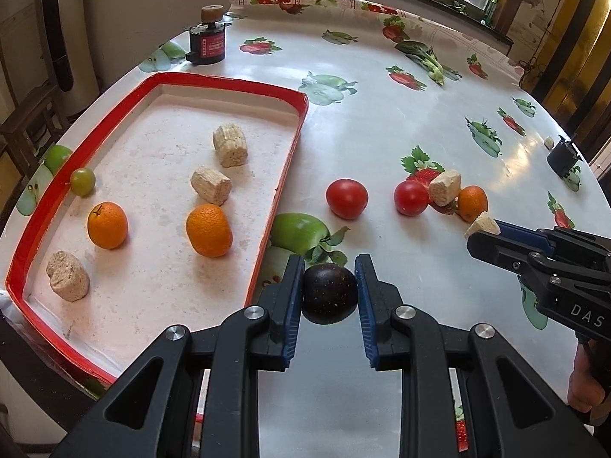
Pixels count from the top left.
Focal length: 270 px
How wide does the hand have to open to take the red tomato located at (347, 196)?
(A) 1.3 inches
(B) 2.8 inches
A
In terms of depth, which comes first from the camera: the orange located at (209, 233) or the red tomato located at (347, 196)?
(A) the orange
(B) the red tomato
A
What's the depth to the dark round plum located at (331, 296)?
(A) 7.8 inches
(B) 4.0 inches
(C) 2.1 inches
B
